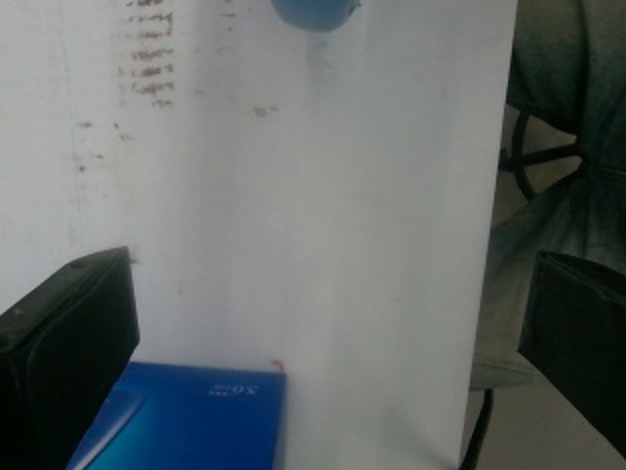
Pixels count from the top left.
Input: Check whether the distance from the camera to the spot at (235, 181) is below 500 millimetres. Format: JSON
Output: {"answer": true}
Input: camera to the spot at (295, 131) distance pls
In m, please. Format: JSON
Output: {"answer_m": 0.299}
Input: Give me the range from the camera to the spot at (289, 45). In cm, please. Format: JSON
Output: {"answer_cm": 28.8}
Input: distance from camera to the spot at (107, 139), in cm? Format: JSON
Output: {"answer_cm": 30.1}
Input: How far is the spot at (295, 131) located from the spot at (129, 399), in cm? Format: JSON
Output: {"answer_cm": 21.5}
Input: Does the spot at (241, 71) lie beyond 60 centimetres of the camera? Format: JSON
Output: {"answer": false}
